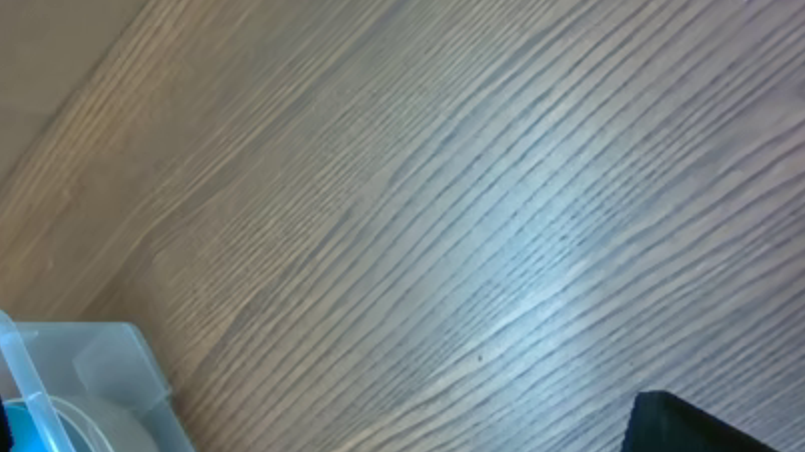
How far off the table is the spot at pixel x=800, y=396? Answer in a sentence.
The spot at pixel x=800, y=396 is 0 millimetres above the table.

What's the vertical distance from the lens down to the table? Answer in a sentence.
The lens's height over the table is 412 millimetres.

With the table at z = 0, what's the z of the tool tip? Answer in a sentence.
The tool tip's height over the table is 326 millimetres.

